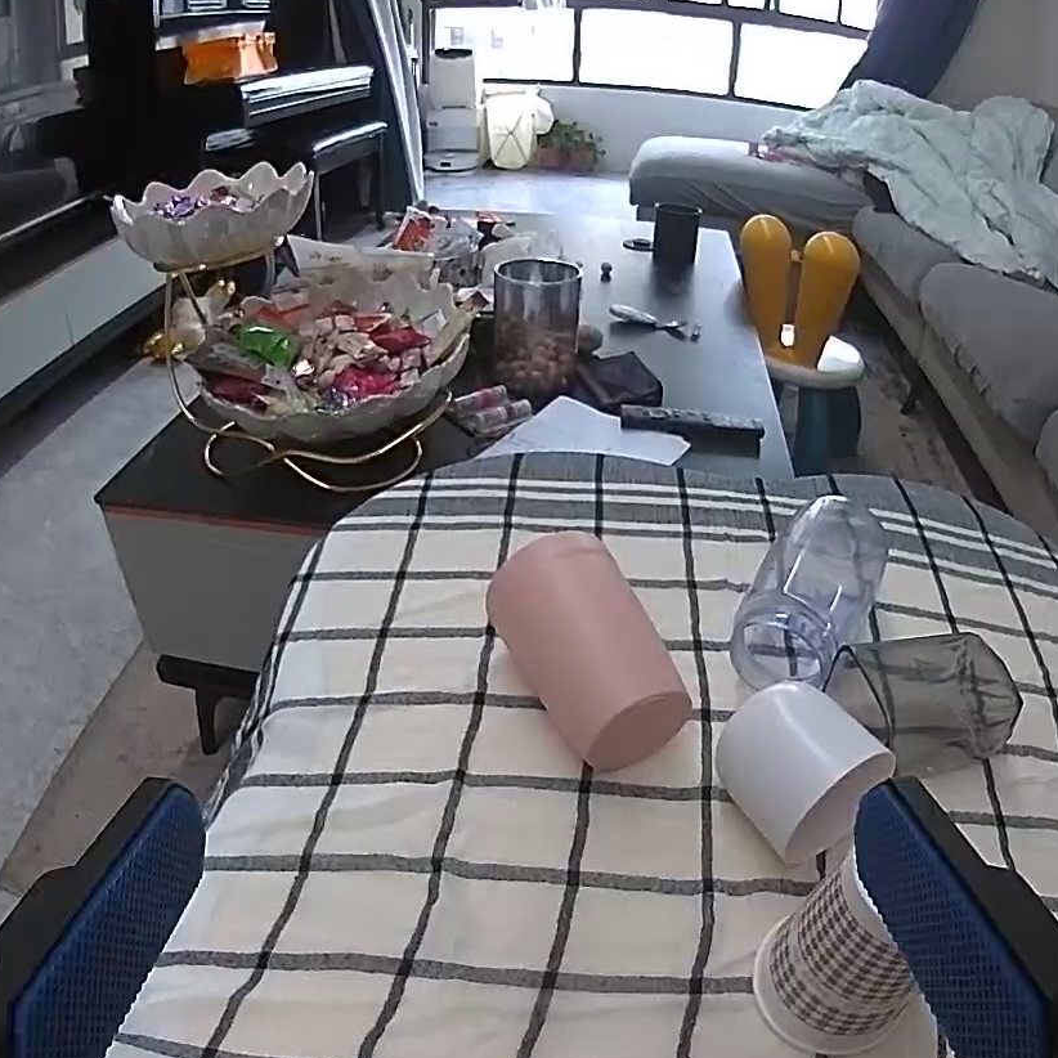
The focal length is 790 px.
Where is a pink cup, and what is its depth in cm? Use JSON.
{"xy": [570, 618], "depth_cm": 38.0}
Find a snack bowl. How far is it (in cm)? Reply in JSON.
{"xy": [241, 218], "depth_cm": 59.8}
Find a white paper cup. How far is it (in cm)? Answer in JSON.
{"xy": [798, 763], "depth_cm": 31.6}
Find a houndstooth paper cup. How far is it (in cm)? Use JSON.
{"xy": [834, 983], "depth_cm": 24.4}
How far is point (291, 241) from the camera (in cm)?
82.6
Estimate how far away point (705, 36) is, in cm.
389.3
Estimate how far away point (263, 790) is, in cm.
36.3
